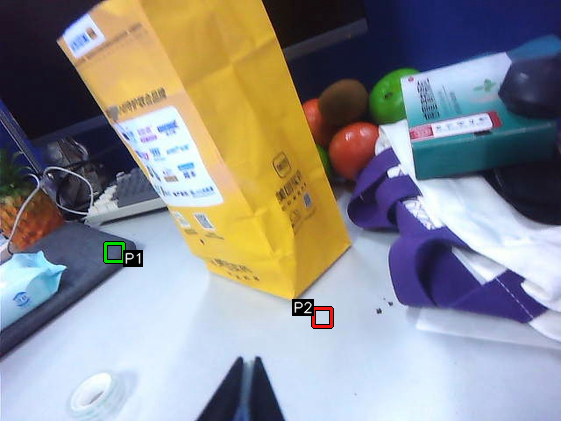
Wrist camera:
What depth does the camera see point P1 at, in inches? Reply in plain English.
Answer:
Roughly 22.5 inches from the viewpoint.
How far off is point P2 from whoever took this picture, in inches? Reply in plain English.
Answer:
Estimated at 13.5 inches.
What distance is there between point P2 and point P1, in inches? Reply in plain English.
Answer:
Close to 14.1 inches.
